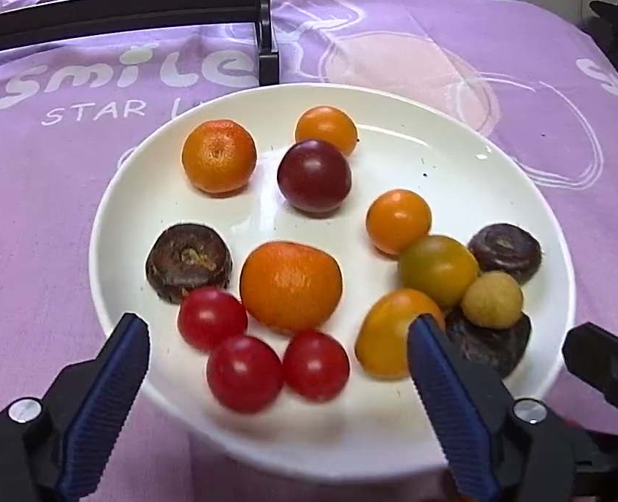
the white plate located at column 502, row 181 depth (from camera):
0.27 m
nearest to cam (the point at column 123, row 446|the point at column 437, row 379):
the point at column 437, row 379
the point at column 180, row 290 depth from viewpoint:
0.20 m
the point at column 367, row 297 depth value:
0.23 m
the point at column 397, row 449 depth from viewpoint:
0.17 m
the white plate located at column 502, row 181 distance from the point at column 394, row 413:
0.16 m
